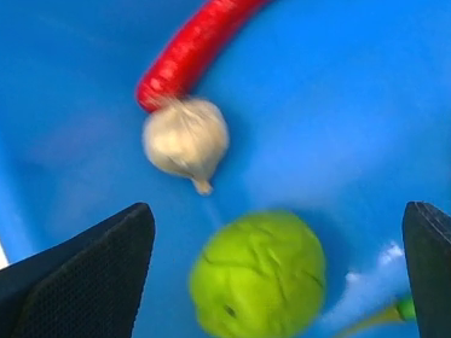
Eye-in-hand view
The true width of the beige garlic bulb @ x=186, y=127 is 4.7 cm.
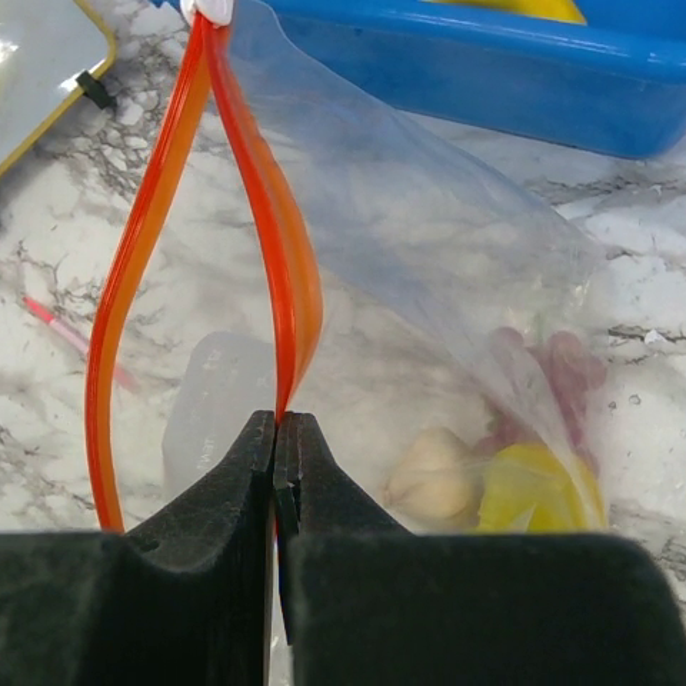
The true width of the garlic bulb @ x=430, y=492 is 4.7 cm.
